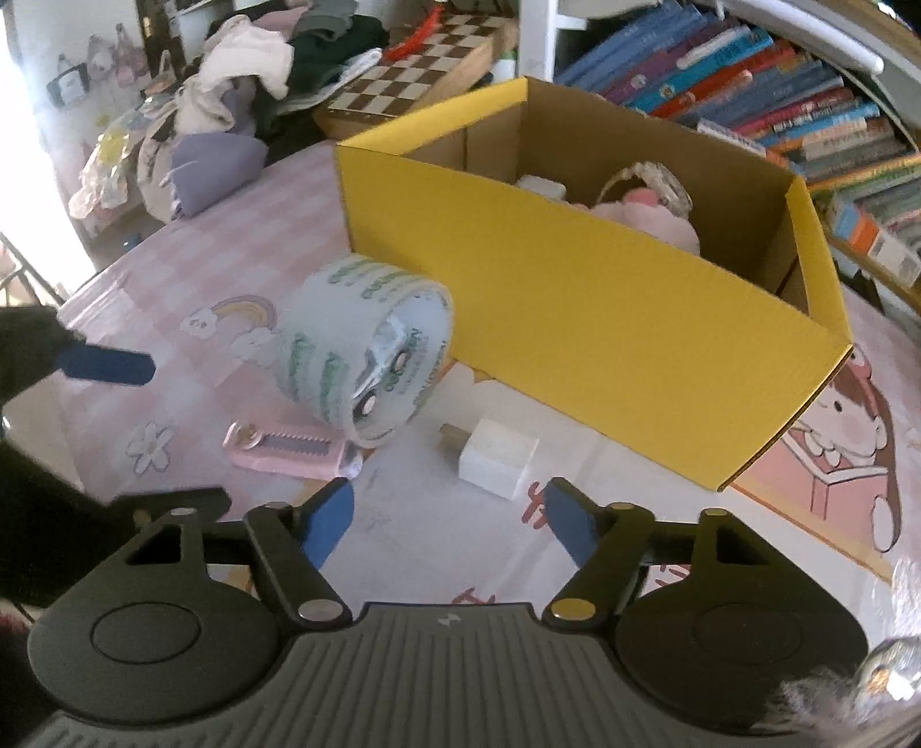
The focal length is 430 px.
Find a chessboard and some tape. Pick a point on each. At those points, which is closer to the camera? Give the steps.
Chessboard: at (465, 45), depth ~ 42.2 cm
Tape: at (366, 331), depth ~ 16.0 cm
Depths: 16.0 < 42.2
Closer to the camera: tape
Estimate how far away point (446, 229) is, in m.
0.181
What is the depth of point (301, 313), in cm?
16.9
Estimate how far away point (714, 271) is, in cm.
12.0
